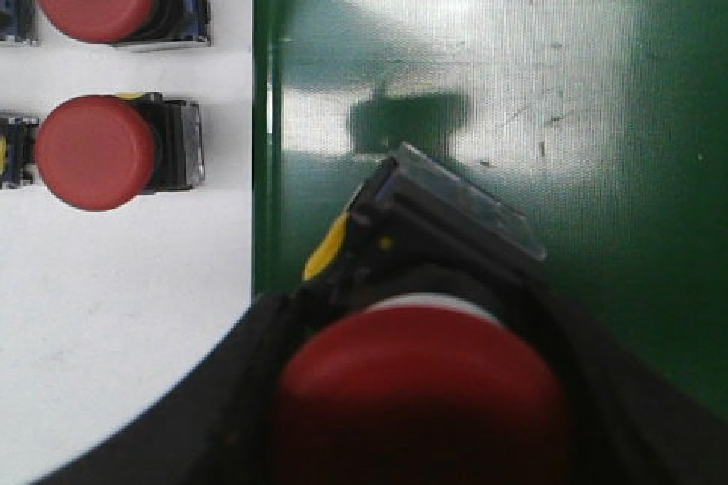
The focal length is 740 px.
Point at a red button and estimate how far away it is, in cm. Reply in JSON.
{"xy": [94, 145], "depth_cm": 24.1}
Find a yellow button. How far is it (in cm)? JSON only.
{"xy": [322, 257], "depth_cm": 13.0}
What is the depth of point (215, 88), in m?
0.314
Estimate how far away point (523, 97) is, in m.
0.244
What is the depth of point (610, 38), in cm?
24.1
